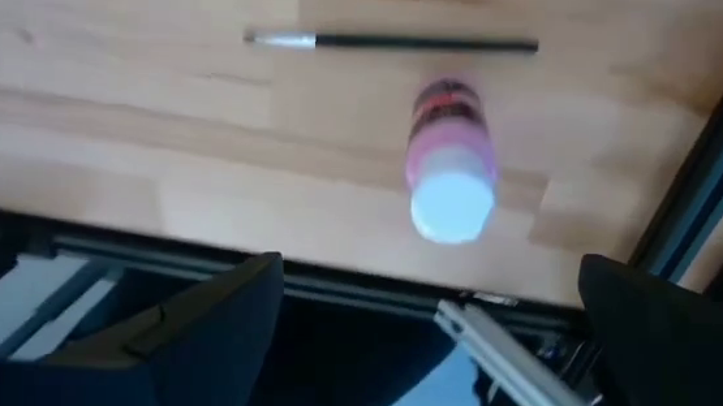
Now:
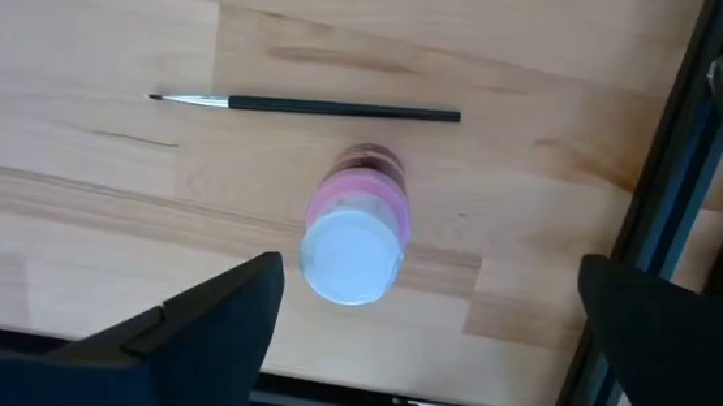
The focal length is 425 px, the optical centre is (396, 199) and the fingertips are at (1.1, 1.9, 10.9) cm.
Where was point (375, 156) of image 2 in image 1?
[459, 99]
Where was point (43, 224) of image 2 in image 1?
[164, 153]
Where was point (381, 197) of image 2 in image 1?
[473, 150]
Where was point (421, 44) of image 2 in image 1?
out of view
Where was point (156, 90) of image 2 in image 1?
[248, 32]
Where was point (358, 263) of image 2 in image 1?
[458, 214]
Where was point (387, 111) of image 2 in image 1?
[467, 44]
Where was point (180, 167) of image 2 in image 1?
[272, 101]
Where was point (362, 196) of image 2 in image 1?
[458, 152]
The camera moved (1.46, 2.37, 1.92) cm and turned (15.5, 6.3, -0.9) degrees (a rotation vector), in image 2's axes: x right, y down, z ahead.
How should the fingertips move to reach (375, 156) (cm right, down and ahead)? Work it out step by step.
In image 1: (459, 99)
Lens distortion: small
Without the rotation = (459, 99) rotated by (-15.5, -6.3, 0.9) degrees = (411, 217)
Disparity in y = 217 - 156 = 61 px
Pixels from centre = 217 - 199 = 18 px
Depth = (focal length × move down - pixels from centre × move ahead) / disparity = (425 × 2.37 - 18 × 1.92) / 61 = (1007.25 - 34.56) / 61 = 972.69 / 61 = 15.9 cm
Right of the camera = (x - centre x) × depth / focal length = (375 - 396) × 15.9 / 425 = -0.8 cm
Down from the camera = (y - centre y) × depth / focal length = (156 - 199) × 15.9 / 425 = -1.6 cm
Offset = (right, down, depth) - fingertips = (-0.8, -1.6, 15.9) - (1.1, 1.9, 10.9) = (-1.9, -3.5, 5.0) cm
Between the fingers? no
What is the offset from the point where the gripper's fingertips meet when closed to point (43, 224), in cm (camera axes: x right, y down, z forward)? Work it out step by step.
In image 1: (164, 153)
Lens distortion: small
Without the rotation = (164, 153) rotated by (-15.5, -6.3, 0.9) degrees = (97, 265)
Disparity in x = 97 - 43 = 54 px
Pixels from centre = 97 - 396 = -299 px
Depth = (focal length × move right - pixels from centre × move ahead) / disparity = (425 × 1.46 - (-299) × 1.92) / 54 = (620.5 - (-574.08)) / 54 = 1194.58 / 54 = 22.1 cm
Right of the camera ≈ -18.6 cm
Down from the camera ≈ 1.3 cm
Offset = (right, down, depth) - fingertips = (-18.6, 1.3, 22.1) - (1.1, 1.9, 10.9) = (-19.7, -0.6, 11.2) cm
Between the fingers? no
